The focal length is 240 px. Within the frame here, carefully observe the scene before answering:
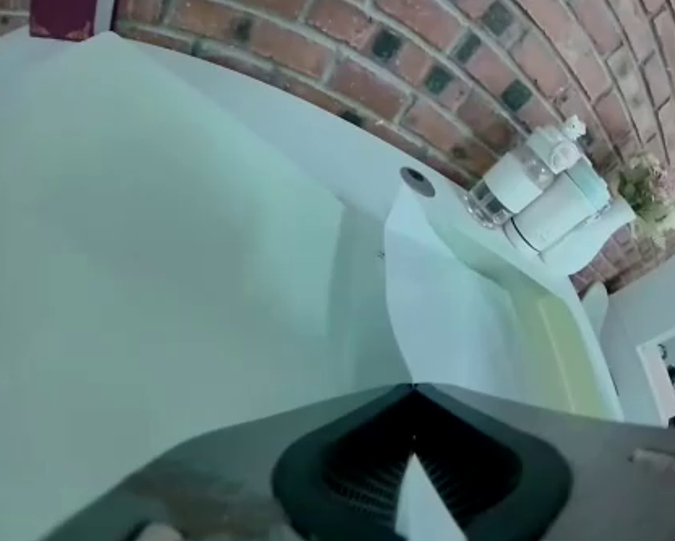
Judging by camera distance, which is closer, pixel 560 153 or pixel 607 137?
pixel 560 153

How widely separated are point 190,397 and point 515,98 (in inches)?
18.10

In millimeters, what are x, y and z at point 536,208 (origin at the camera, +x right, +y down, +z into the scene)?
(300, -96, 288)

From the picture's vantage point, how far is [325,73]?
0.27 metres

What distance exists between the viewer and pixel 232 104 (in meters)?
0.23

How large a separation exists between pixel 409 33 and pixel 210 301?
34.2 cm

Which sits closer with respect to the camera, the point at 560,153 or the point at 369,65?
the point at 560,153

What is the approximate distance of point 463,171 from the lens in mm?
359

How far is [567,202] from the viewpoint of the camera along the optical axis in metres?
0.25

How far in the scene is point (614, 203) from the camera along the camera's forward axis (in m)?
0.24

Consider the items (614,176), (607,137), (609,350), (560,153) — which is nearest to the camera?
(560,153)

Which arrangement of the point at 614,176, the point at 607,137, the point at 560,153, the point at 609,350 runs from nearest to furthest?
the point at 560,153
the point at 607,137
the point at 614,176
the point at 609,350

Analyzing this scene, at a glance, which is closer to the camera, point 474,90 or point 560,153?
point 560,153

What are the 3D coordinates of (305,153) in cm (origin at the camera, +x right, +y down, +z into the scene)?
(-3.6, -11.7, 23.9)

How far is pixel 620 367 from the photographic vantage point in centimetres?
47.5

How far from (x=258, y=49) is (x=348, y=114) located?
0.487ft

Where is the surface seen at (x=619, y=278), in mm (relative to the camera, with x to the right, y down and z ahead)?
(1108, 52, 577)

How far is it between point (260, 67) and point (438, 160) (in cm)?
29.7

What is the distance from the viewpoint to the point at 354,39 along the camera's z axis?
0.759ft

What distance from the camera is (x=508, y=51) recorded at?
19.4 centimetres

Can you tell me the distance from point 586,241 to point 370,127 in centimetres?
43.4

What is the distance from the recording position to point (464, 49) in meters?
0.21

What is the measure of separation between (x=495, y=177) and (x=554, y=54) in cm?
20.4
